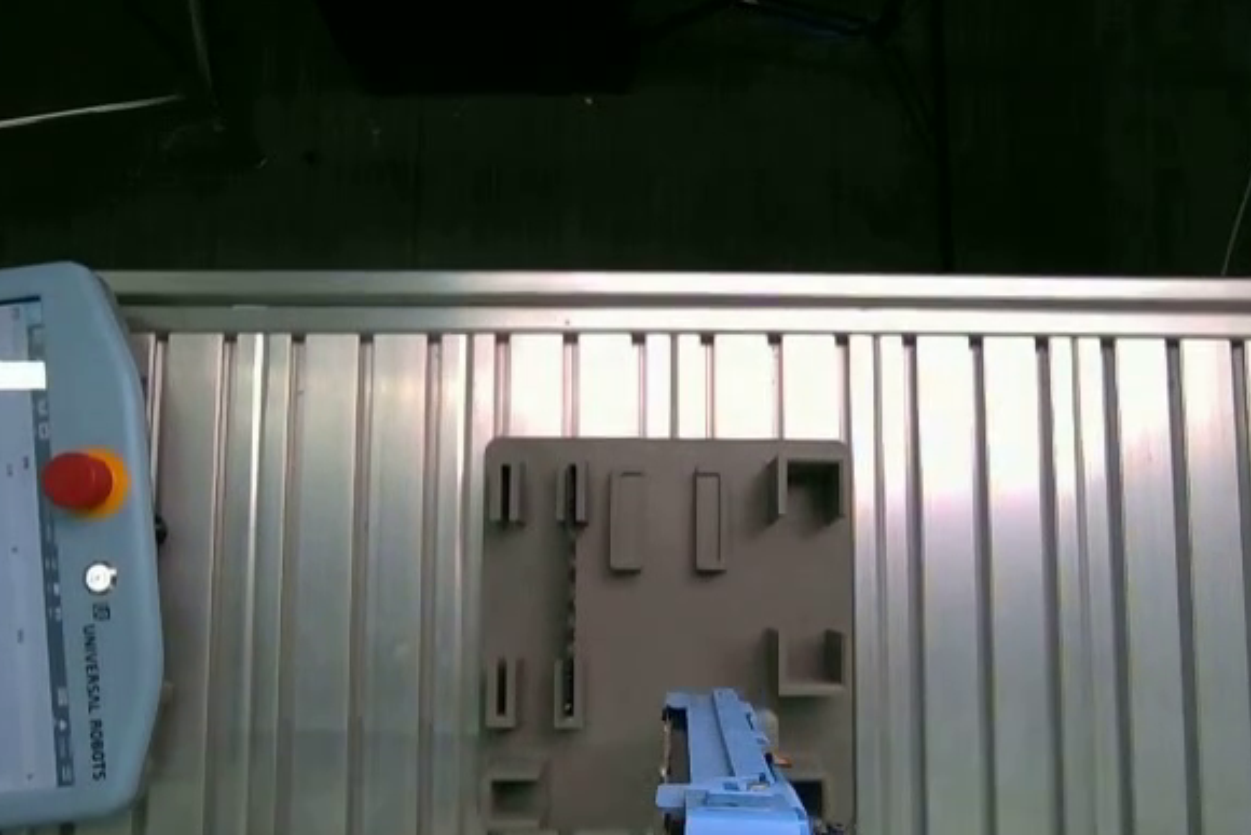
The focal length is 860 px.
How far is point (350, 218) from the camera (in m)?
1.306
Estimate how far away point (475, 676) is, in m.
0.479
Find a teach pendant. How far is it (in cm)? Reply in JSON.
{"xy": [61, 557], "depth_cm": 44.2}
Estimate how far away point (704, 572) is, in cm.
47.7
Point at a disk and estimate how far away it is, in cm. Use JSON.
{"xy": [732, 795], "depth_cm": 14.6}
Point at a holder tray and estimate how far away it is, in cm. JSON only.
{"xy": [665, 622], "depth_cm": 47.5}
